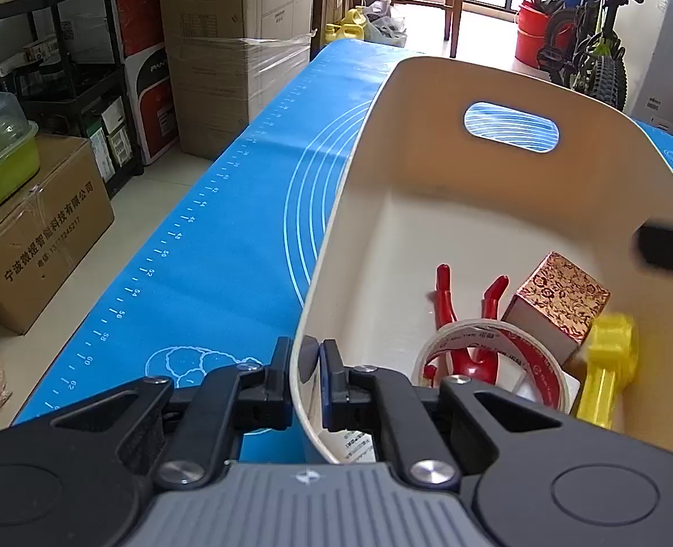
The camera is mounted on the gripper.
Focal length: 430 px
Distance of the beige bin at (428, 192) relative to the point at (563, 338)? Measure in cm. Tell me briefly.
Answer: About 16.6 cm apart.
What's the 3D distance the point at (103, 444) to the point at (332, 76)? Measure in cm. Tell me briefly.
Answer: Looks like 51.9 cm.
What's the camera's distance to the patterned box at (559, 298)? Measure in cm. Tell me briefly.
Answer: I'd say 23.2 cm.
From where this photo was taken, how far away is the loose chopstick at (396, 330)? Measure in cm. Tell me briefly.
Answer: This photo doesn't show any loose chopstick.
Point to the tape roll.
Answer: (491, 358)
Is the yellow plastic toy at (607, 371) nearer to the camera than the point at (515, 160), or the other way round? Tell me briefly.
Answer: The closer one is the yellow plastic toy at (607, 371).
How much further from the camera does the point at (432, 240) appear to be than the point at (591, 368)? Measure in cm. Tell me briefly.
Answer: 10.5 cm farther.
